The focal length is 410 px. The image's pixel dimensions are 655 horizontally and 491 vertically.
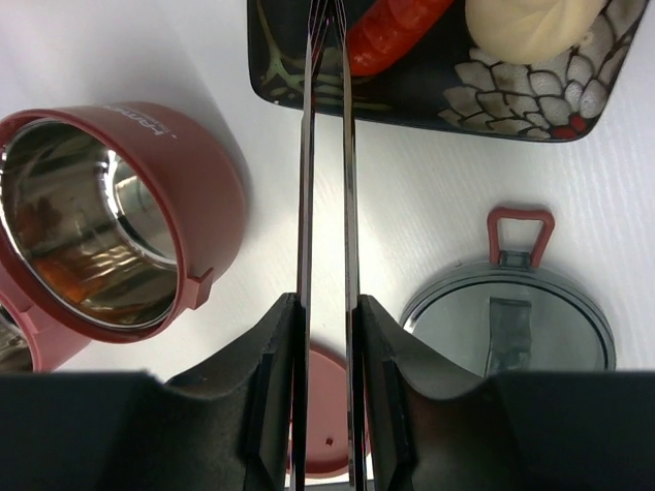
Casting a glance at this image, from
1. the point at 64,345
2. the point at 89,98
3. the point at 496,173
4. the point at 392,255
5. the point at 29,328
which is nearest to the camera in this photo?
the point at 496,173

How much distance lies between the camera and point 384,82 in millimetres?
226

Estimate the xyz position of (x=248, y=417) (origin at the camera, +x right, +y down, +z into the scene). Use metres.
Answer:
(-0.012, 0.027, 0.063)

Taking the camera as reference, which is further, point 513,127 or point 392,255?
point 392,255

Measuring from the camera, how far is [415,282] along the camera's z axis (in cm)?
28.7

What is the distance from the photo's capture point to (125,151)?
20.1cm

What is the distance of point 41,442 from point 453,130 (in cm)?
22.1

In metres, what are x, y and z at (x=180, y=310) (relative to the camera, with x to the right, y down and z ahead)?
(-0.086, 0.038, 0.236)

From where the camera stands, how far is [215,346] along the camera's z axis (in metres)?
0.371

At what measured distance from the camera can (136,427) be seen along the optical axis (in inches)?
1.39

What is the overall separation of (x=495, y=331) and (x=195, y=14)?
27.3cm

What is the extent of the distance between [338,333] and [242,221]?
0.118 meters

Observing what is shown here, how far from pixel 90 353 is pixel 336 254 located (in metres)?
0.312

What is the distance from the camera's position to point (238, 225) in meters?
0.277

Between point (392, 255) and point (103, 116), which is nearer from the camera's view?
point (103, 116)

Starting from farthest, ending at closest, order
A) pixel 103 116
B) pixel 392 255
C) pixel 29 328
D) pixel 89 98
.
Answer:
pixel 29 328 → pixel 89 98 → pixel 392 255 → pixel 103 116

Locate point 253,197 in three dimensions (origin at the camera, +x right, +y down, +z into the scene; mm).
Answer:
(-54, -35, 298)

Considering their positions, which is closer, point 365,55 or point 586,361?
point 365,55

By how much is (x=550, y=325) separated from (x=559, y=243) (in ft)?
0.175

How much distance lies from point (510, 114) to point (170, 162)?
0.183 m

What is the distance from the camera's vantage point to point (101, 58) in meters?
0.289

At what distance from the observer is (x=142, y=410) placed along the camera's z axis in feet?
0.118

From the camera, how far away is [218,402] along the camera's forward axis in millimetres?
48
